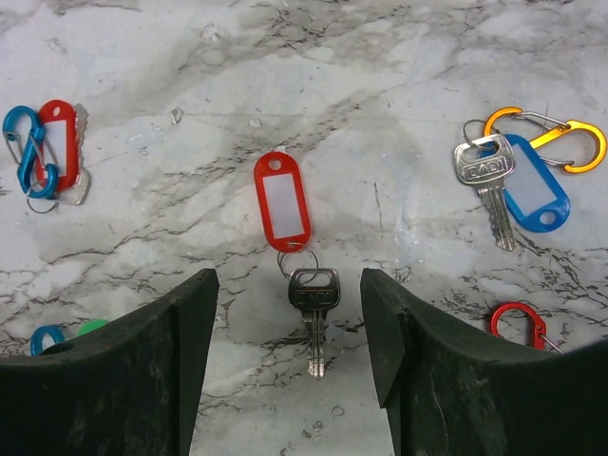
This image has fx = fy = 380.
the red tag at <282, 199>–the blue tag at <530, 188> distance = 11.2cm
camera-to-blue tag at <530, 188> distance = 16.5cm
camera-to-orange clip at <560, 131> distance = 16.4cm
